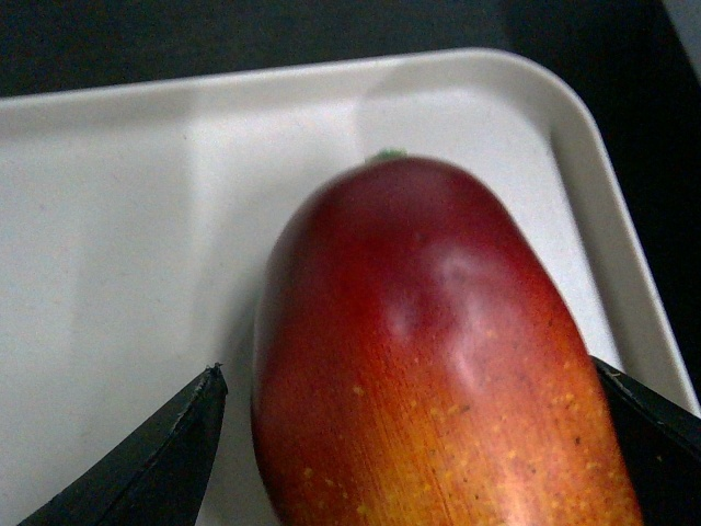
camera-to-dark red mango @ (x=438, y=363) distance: 0.07 m
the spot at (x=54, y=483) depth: 0.10 m
